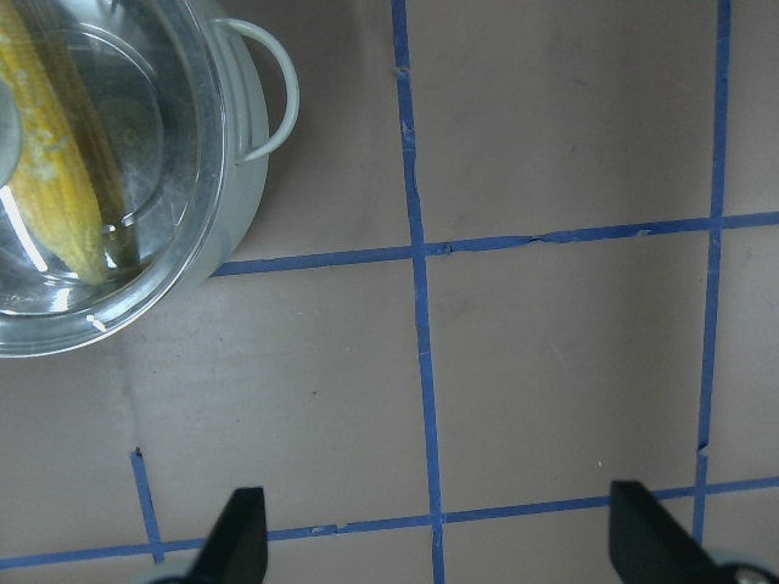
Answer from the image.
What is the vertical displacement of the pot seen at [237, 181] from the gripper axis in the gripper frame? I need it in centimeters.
up by 10.5
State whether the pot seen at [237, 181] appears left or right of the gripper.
left
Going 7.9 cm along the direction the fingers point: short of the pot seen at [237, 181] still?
Yes
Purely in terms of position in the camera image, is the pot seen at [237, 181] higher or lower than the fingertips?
Higher
